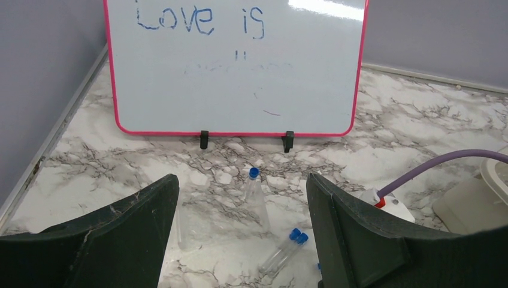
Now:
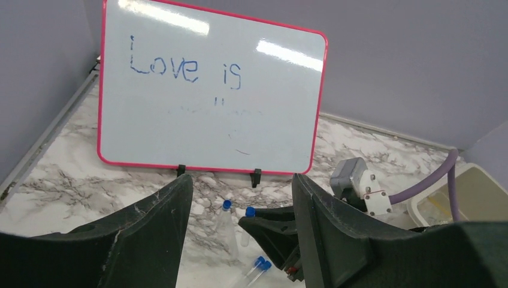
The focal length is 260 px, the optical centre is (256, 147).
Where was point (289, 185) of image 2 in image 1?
[326, 148]
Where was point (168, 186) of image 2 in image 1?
on the gripper
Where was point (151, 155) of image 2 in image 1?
[171, 121]
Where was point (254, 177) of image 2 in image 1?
[286, 141]
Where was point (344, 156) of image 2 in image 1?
[393, 112]
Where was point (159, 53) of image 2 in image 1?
[167, 4]
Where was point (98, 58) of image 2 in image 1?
hidden
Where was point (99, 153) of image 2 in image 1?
[118, 123]
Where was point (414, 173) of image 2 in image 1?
[484, 128]
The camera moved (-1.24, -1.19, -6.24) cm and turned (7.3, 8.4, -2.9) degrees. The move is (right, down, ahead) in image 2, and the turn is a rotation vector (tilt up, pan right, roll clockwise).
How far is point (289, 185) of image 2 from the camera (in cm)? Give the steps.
In image 1: (326, 148)
Lens distortion: small
Without the rotation = (326, 148) rotated by (-7.3, -8.4, 2.9) degrees = (286, 183)
Parallax in x = 286 − 289 = -3 px, too small to triangulate
Depth ≈ 57.9 cm
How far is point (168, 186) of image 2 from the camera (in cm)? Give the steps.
In image 1: it moves with the camera, so can't triangulate
Depth ≈ 11.8 cm
